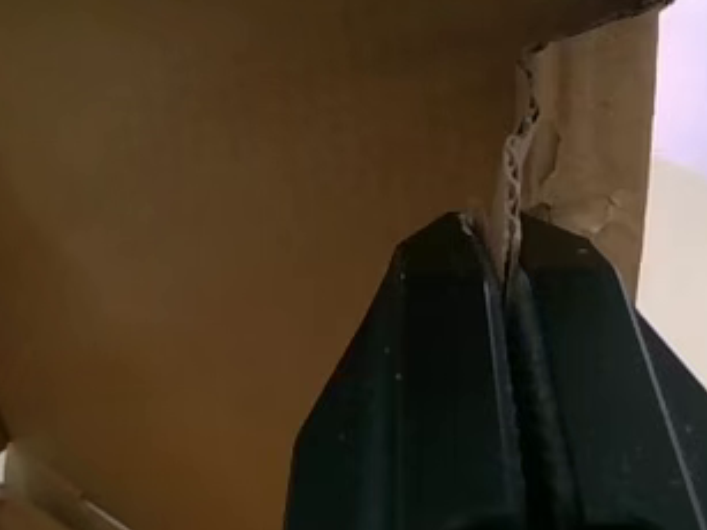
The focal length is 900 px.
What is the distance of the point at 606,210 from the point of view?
98 millimetres

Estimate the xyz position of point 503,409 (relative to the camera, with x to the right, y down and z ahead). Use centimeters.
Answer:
(1.1, 1.0, 6.7)

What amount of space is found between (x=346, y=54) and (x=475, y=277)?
0.166 ft

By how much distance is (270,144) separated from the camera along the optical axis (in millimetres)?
137

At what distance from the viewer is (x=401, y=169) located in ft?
0.406

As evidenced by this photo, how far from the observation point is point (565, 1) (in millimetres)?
94

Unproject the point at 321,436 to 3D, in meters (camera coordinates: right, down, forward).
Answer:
(-0.002, 0.012, 0.068)

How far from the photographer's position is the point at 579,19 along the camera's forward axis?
0.094 m

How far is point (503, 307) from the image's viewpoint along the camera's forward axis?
3.10 inches

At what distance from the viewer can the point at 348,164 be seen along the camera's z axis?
12.9 cm

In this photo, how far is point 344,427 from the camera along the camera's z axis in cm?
6.8

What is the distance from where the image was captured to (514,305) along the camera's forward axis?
0.257 ft

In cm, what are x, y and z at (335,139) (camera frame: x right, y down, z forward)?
(-0.3, -1.8, 12.8)
